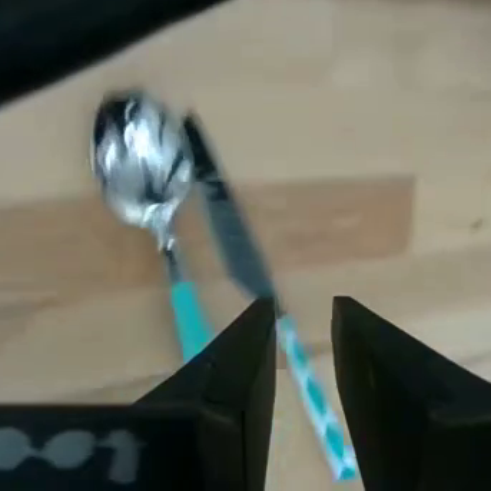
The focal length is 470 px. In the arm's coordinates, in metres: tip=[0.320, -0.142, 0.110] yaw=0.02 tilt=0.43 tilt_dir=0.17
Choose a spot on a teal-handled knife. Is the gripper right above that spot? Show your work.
Teal-handled knife: pixel (245, 264)
Going straight down, the gripper lands at: (171, 203)
Gap right in the image ≈ 0.045 m
Gap up in the image ≈ -0.044 m
Image right, in the arm's axes = (cos(yaw), sin(yaw)) = (cos(0.02), sin(0.02)) = (1.000, 0.020)
Image up, in the arm's axes = (-sin(yaw), cos(yaw)) = (-0.020, 1.000)
Move = gap right × image right + gap up × image up = 0.045 × (1.000, 0.020) + (-0.044) × (-0.020, 1.000) = (0.046, -0.043) m
New position = tip + move = (0.320, -0.142) + (0.046, -0.043) = (0.366, -0.185) m
Distance to move = √(0.046² + (-0.043)²) = 0.063 m
Lined up (within 0.02 m)? 0.063 ≥ 0.02, so no
